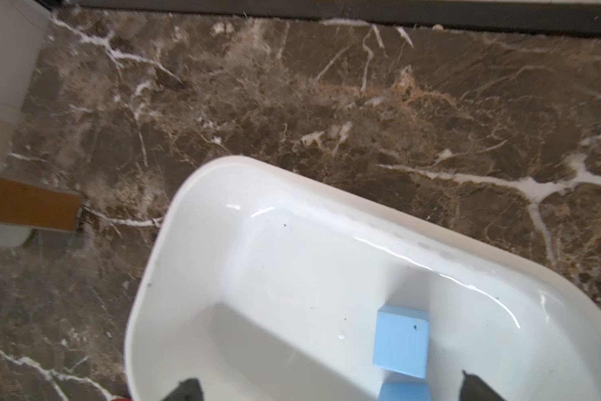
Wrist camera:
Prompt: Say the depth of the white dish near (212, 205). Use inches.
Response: 7.4 inches

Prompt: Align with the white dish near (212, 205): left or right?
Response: left

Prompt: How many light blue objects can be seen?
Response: Two

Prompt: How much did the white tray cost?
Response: The photo can't show what the tray cost.

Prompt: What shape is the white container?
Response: A rectangle with rounded corners

